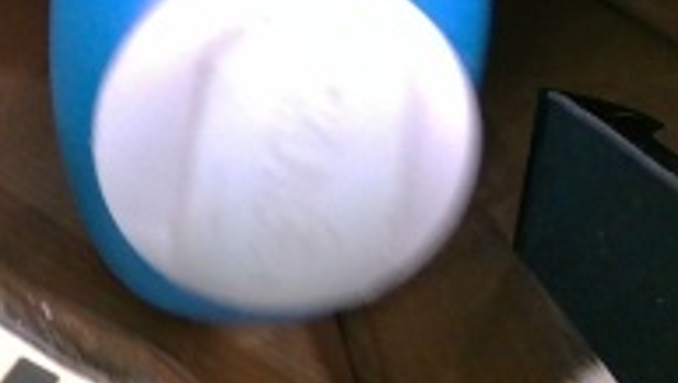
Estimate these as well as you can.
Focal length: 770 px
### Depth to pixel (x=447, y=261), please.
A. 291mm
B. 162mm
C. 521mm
B

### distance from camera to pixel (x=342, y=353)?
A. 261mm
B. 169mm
B

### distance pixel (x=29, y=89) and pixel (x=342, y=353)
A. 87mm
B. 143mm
A

